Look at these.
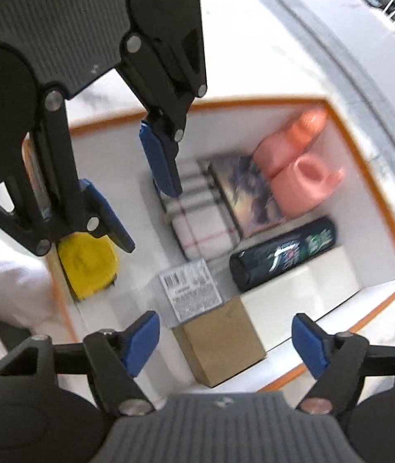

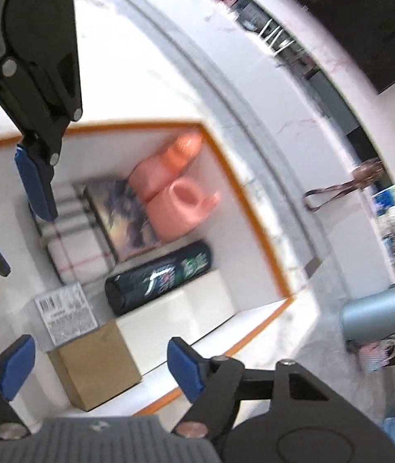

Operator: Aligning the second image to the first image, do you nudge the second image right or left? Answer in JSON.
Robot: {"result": "right"}
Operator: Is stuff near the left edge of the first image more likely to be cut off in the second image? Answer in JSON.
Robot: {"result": "yes"}
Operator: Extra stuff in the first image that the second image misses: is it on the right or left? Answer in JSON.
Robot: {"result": "left"}
